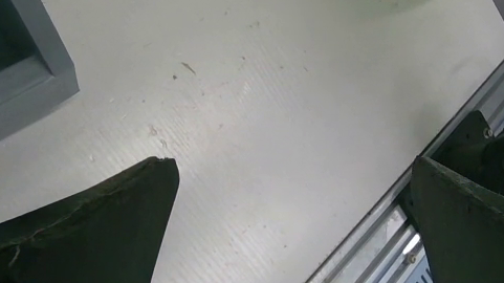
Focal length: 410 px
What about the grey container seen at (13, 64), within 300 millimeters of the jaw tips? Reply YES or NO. YES
